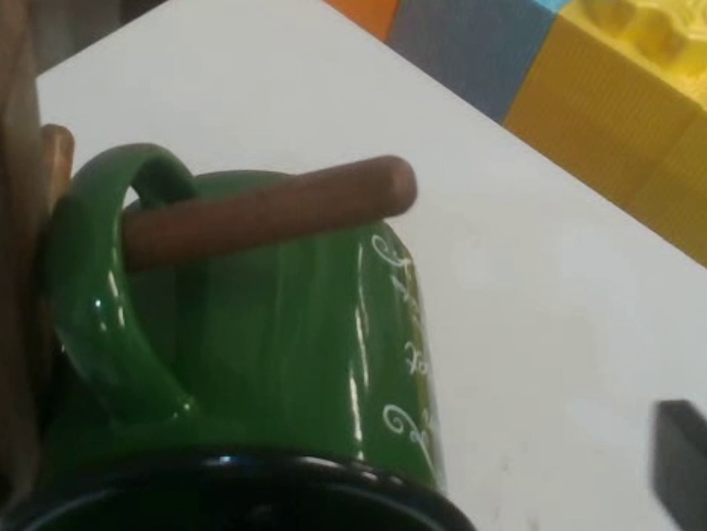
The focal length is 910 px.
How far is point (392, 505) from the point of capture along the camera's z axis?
15.3 centimetres

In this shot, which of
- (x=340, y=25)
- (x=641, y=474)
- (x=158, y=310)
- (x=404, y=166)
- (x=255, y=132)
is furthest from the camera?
(x=340, y=25)

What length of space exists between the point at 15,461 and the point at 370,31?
77.9 cm

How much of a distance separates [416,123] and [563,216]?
0.350ft

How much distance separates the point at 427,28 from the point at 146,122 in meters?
0.464

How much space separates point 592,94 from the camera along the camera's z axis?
86.1 cm

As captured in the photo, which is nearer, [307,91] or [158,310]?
[158,310]

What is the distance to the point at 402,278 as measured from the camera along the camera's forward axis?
0.189 m

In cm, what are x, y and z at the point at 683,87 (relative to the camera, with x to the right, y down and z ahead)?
(28.3, -15.3, 81.3)

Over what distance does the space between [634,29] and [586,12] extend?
4.5 centimetres

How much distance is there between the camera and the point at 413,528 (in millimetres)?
159

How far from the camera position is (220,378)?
5.98 inches

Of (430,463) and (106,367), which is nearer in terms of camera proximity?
(106,367)

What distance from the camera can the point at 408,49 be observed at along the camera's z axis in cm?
95.5

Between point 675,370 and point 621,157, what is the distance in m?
0.410

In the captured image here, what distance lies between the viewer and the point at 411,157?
56.1 cm

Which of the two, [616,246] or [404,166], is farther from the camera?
[616,246]

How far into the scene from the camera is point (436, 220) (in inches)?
21.13

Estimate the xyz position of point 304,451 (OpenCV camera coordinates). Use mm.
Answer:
(-8, 30, 146)

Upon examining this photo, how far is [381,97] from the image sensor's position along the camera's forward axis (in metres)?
0.584

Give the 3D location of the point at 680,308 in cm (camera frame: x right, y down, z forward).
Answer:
(18.8, 2.5, 54.0)

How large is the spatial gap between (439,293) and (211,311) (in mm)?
354

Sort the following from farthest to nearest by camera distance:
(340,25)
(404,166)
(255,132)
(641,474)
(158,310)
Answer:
(340,25) > (255,132) > (641,474) > (158,310) > (404,166)
